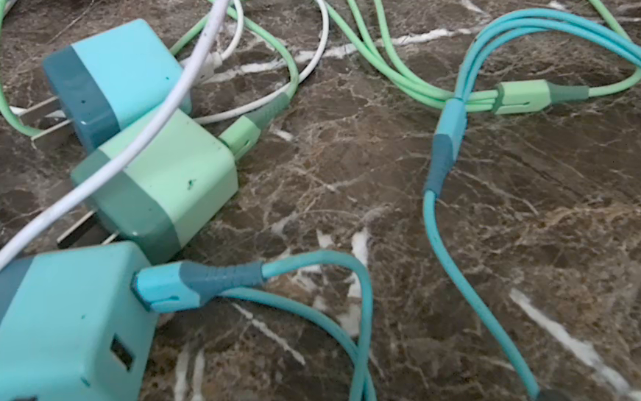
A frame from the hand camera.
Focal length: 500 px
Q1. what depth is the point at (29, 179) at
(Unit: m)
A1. It's 0.193 m away.

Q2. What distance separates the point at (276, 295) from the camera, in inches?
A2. Close to 6.8 in.

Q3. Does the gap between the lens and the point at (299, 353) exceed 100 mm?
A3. Yep.

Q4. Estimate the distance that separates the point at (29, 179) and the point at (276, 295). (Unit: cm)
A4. Just about 11.1 cm.

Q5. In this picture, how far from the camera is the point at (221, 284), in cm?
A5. That's 13.8 cm.

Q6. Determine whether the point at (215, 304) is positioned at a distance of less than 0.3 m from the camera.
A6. Yep.

